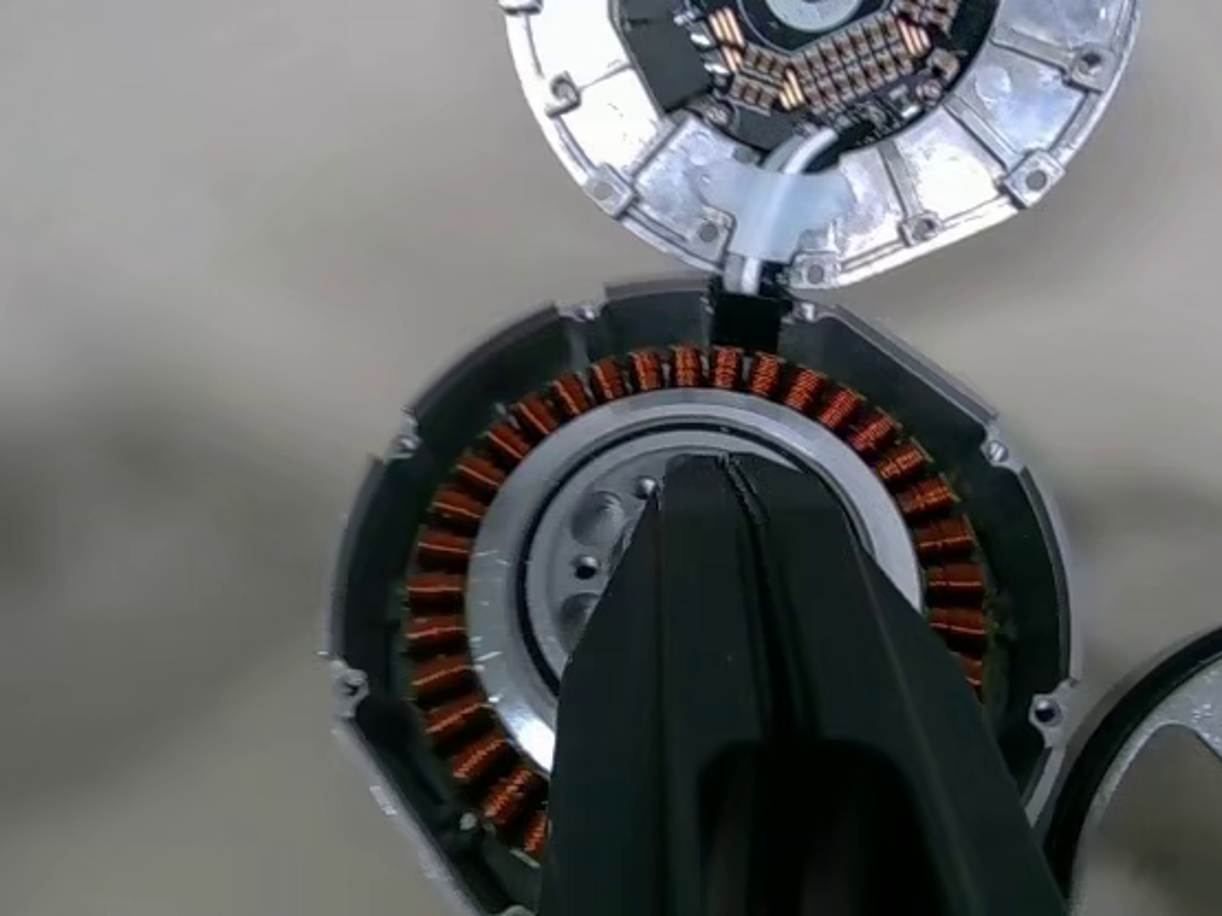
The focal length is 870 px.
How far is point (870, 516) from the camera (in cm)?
11.7
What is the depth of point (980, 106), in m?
0.13
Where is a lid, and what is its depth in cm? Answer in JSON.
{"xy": [817, 69], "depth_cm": 13.1}
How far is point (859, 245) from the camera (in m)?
0.13
